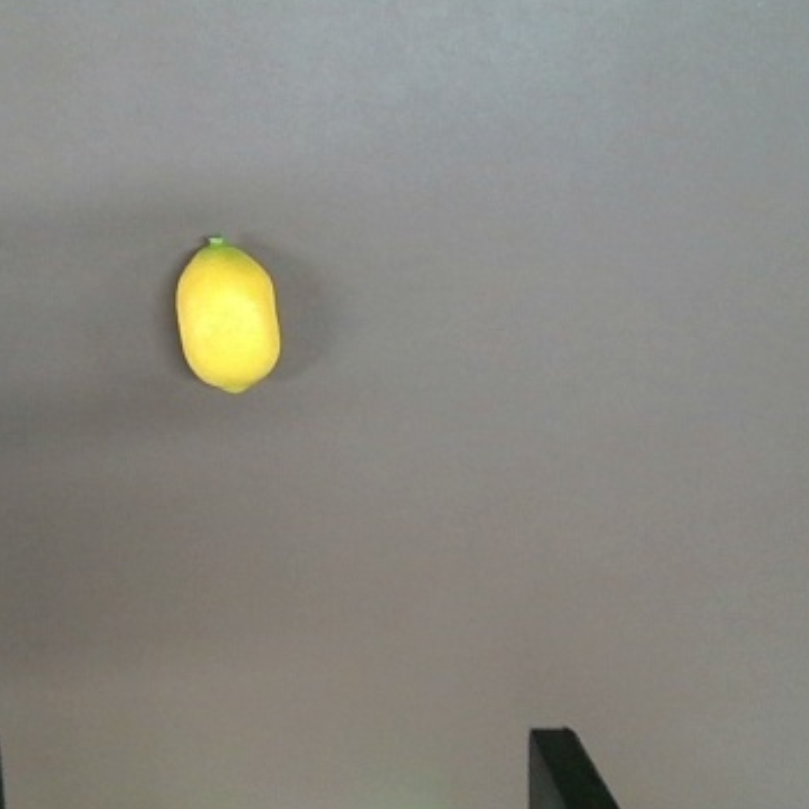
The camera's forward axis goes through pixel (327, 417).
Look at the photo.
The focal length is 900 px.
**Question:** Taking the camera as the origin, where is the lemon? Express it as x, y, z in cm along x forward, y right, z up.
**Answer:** (51.0, -5.8, 7.1)

